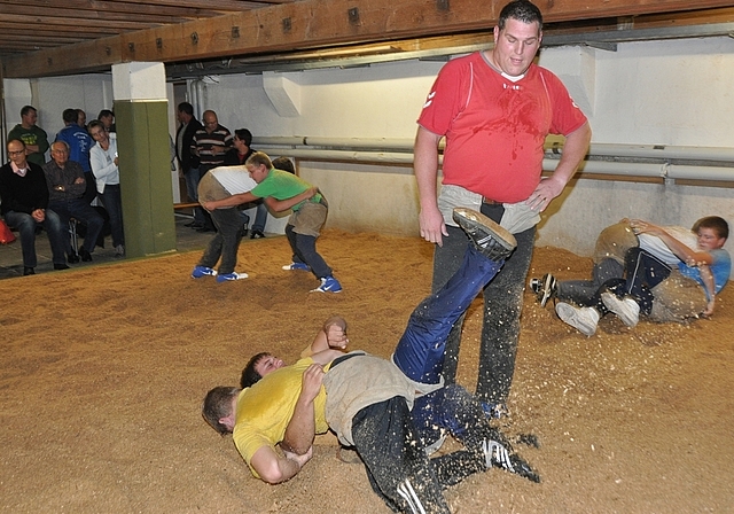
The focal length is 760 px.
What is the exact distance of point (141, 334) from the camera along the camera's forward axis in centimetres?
527

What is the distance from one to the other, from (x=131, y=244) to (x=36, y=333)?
124 inches

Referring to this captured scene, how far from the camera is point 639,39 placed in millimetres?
6492

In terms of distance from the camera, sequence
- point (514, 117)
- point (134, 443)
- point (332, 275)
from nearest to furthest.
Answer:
point (514, 117) < point (134, 443) < point (332, 275)

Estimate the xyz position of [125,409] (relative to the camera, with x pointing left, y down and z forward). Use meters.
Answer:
(1.25, 0.79, 3.94)

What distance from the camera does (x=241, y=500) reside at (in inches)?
120

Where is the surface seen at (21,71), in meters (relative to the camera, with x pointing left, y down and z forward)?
(4.86, -2.60, 10.67)

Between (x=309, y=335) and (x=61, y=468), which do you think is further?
(x=309, y=335)

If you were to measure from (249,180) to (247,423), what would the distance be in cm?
400

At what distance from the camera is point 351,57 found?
28.5ft

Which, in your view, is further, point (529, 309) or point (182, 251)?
point (182, 251)

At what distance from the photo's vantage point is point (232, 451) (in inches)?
135

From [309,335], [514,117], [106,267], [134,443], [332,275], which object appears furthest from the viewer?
[106,267]

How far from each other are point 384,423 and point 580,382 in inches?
69.5

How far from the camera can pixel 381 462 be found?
2.70 m

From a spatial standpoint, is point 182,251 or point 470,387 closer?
point 470,387

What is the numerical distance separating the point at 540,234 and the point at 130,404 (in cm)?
511

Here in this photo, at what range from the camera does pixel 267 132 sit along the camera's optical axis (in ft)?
35.0

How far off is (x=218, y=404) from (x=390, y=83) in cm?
658

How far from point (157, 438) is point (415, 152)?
1.82 metres

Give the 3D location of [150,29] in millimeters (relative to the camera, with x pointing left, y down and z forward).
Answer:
(2197, -2314, 7715)

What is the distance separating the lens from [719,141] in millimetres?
6504

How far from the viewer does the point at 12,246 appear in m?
9.34
